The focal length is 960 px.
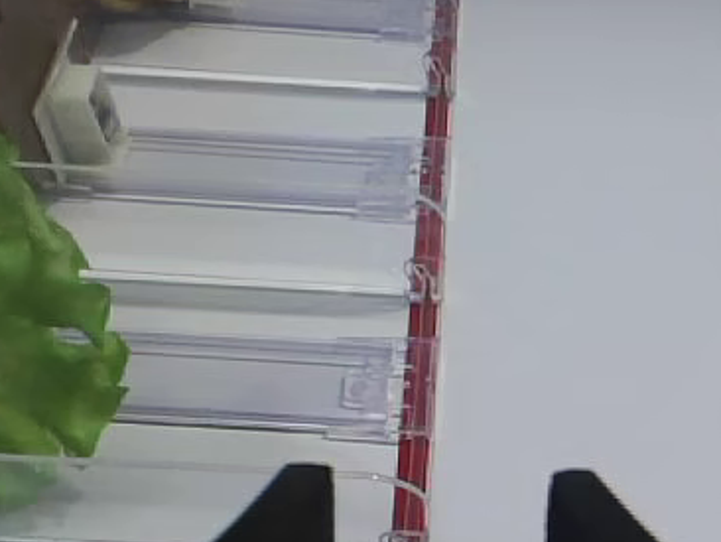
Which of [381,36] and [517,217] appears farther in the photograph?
[381,36]

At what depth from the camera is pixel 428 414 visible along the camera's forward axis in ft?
1.08

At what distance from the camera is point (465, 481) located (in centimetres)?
31.7

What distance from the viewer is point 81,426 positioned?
31.2 cm

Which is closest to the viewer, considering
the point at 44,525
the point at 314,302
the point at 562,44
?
the point at 44,525

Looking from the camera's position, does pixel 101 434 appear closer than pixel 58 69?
Yes

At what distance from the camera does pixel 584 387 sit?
0.34 meters

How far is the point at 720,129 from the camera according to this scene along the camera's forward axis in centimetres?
42.4

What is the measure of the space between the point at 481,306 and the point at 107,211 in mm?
157

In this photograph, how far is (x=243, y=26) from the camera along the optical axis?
19.10 inches

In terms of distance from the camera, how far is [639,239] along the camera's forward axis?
15.09 inches

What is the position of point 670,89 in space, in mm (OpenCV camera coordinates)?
(144, -84, 441)

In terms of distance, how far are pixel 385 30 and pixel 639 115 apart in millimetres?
132

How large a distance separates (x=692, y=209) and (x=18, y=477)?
27.4 centimetres

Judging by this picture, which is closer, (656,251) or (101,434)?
(101,434)

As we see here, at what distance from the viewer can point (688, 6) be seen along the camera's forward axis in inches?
18.95

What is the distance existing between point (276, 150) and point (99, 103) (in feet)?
0.24

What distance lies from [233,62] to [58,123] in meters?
0.10

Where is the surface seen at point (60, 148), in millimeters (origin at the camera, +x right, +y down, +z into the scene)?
(-118, -48, 400)

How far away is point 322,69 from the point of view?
46.2 centimetres

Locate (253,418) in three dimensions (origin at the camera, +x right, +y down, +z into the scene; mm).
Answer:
(-37, 51, 337)

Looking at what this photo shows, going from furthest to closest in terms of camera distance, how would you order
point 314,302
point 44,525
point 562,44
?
point 562,44
point 314,302
point 44,525

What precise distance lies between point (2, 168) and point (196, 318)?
0.08m
